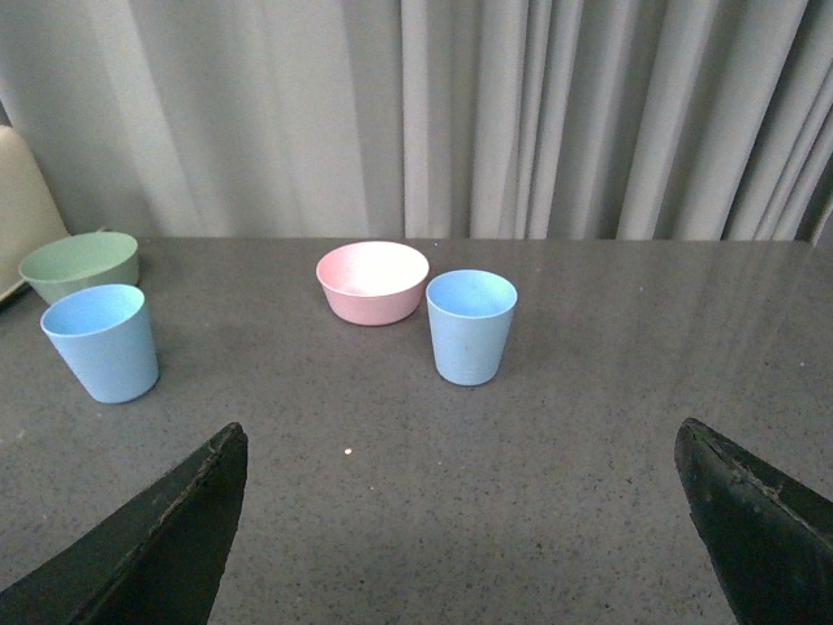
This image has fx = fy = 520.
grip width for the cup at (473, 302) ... 66 mm.
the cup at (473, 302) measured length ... 106 mm.
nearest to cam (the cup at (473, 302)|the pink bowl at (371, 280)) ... The cup.
